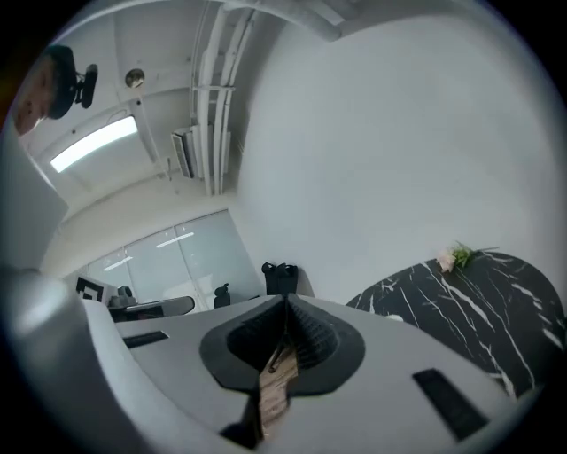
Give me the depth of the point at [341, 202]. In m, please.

0.855 meters.

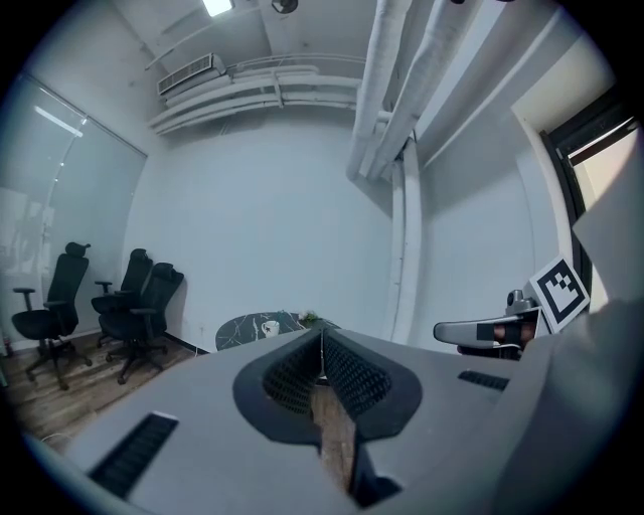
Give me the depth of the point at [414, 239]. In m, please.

0.781 meters.

